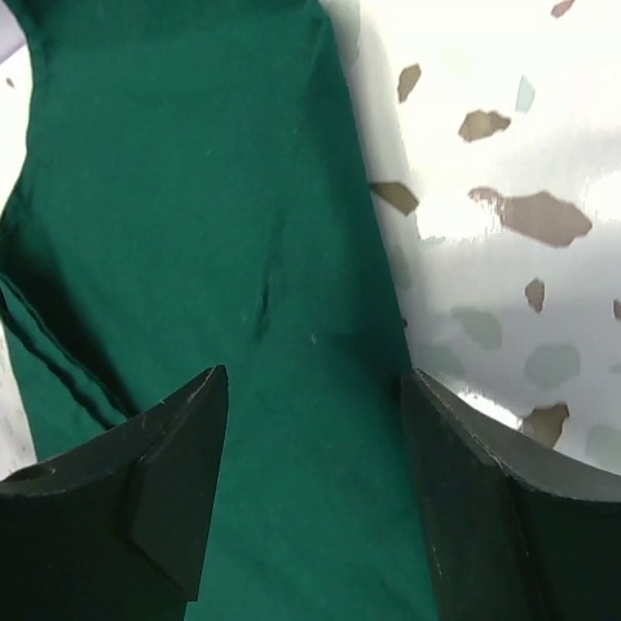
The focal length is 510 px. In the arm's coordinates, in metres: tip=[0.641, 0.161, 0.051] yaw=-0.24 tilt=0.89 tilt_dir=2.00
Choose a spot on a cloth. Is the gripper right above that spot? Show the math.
Cloth: at (180, 194)
Going straight down, the gripper lands at: (348, 364)
Error right in the image ~ -0.083 m
Error up in the image ~ 0.054 m
Image right, in the arm's axes = (cos(yaw), sin(yaw)) = (cos(-0.24), sin(-0.24)) = (0.971, -0.238)
Image up, in the arm's axes = (-sin(yaw), cos(yaw)) = (0.238, 0.971)
Move = error right * image right + error up * image up = -0.083 * (0.971, -0.238) + 0.054 * (0.238, 0.971) = (-0.068, 0.072) m
Goal = tip + move = (0.641, 0.161) + (-0.068, 0.072) = (0.573, 0.233) m
Length of the move = sqrt((-0.068)**2 + 0.072**2) = 0.099 m
Lined up (within 0.02 m)? 0.099 >= 0.02, so no
